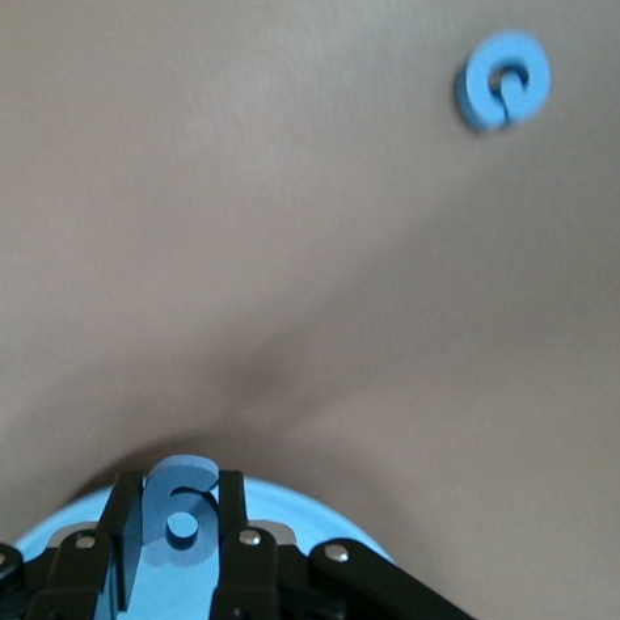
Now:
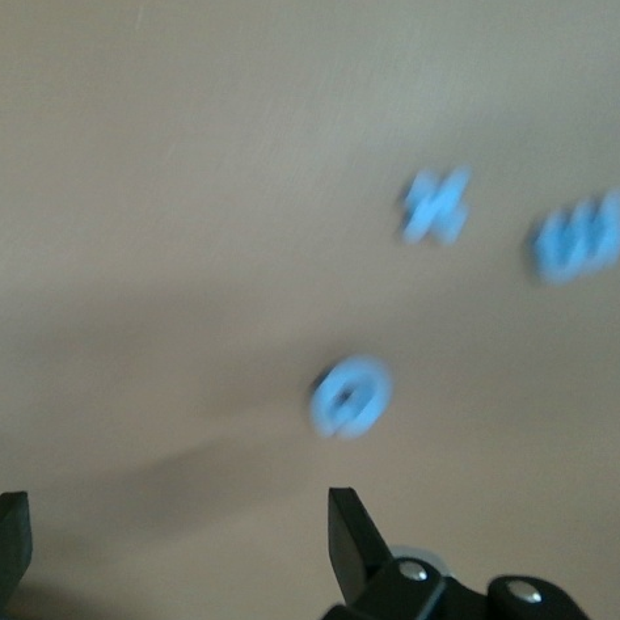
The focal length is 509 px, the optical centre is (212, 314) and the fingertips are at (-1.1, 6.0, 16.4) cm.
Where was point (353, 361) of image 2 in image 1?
[488, 46]
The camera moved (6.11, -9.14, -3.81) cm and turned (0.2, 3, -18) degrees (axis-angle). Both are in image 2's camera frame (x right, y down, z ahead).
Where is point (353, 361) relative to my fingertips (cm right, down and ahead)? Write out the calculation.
Match in image 1: (488, 46)
Lens distortion: small
With the camera's turn undone = (488, 46) rotated by (-0.2, -3, 18) degrees = (520, 147)
Disparity in y = 147 - 361 = -214 px
Pixels from centre = 147 - 314 = -167 px
Depth = (focal length · move down - pixels from centre · move ahead) / disparity = (509 · (-9.14) - (-167) · (-3.81)) / (-214) = (-4652.26 - 636.27) / (-214) = -5288.53 / (-214) = 24.7 cm
Right of the camera = (x - centre x) · depth / focal length = (353 - 212) · 24.7 / 509 = 6.8 cm
Down from the camera = (y - centre y) · depth / focal length = (361 - 314) · 24.7 / 509 = 2.3 cm
From the fingertips = (right, down, depth) - fingertips = (6.8, 2.3, 24.7) - (-1.1, 6.0, 16.4) = (7.9, -3.7, 8.3) cm
Between the fingers? no
